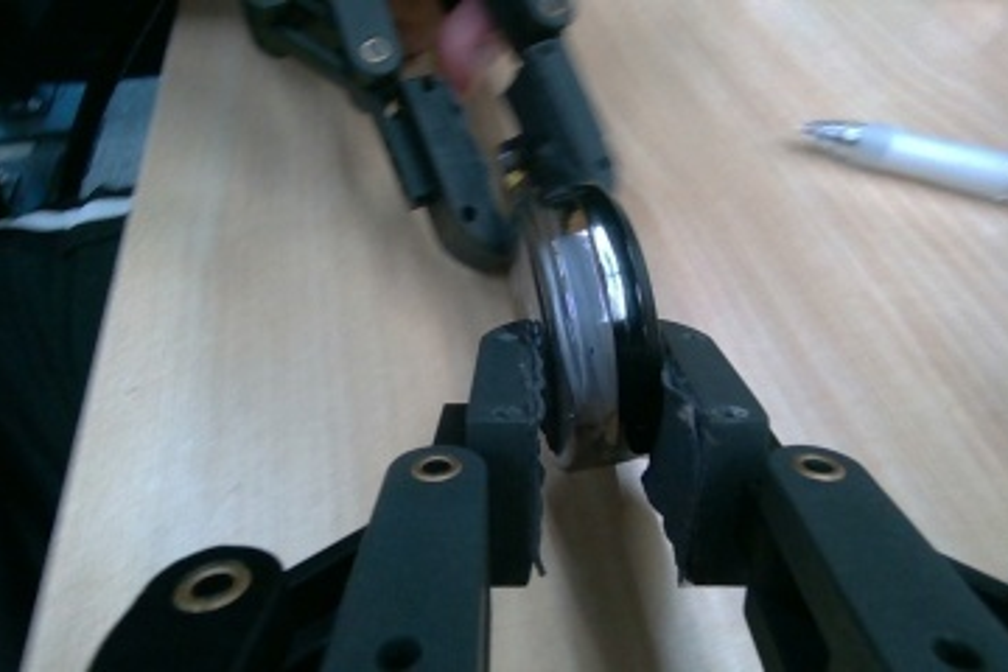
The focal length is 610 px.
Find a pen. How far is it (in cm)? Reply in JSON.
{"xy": [989, 175], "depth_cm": 15.6}
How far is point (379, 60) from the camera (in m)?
0.123
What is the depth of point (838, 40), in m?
0.212
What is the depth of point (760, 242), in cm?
15.6
